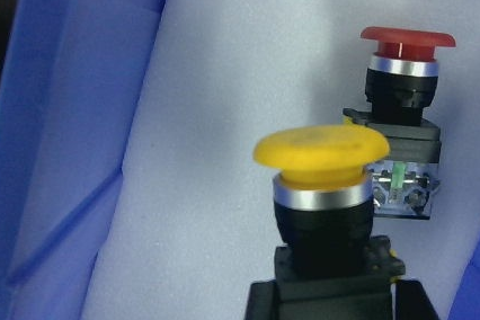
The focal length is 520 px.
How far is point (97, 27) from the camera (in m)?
0.15
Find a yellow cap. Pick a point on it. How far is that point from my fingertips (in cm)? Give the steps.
Where the fingertips would meet: at (334, 311), depth ≈ 16.0 cm
Yellow cap: at (325, 157), depth ≈ 15.0 cm
Ahead = object depth - fingertip depth = 15.0 - 16.0 = -1.0 cm
Right of the fingertips ≈ -0.4 cm
Down from the fingertips ≈ -4.8 cm
Straight-line distance = √(ahead² + right² + down²) = √((-1.0)² + (-0.4)² + (-4.8)²) = 4.9 cm
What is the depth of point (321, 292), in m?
0.15
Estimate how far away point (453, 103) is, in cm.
25.7
